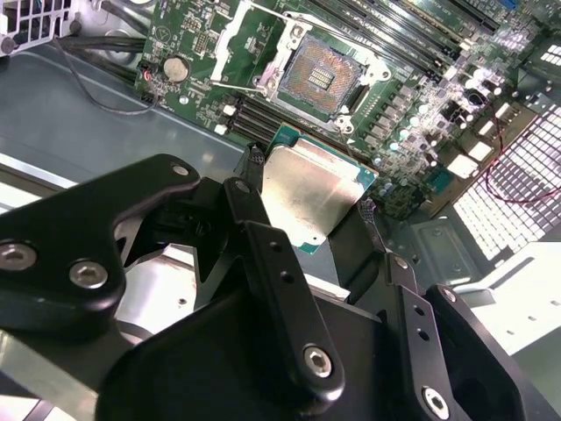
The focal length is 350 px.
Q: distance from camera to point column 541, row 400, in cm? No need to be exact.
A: 8 centimeters
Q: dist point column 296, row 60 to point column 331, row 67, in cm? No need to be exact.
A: 3 centimeters
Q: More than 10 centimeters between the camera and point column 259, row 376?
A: no
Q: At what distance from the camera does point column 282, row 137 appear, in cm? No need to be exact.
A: 14 centimeters
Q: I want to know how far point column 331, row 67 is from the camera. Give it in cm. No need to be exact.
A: 29 centimeters
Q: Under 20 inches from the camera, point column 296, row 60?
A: yes
